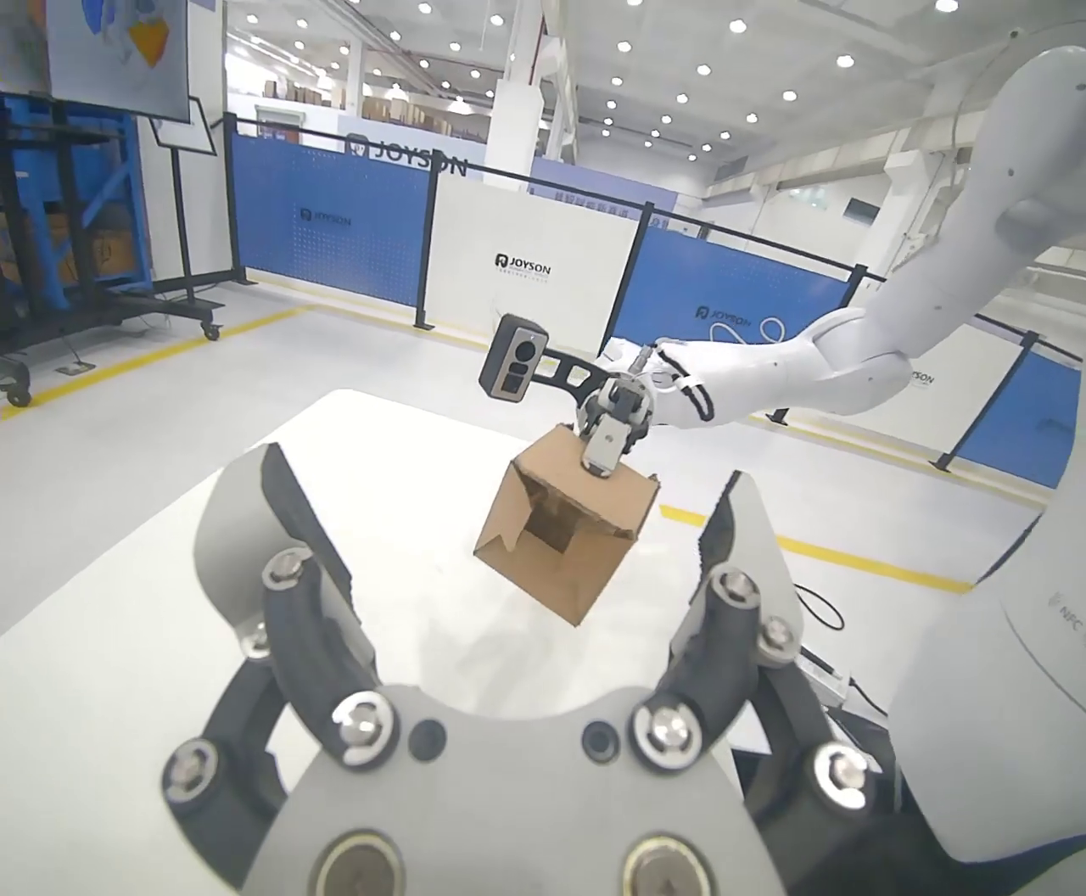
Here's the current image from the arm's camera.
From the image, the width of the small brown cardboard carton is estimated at 8.1 cm.
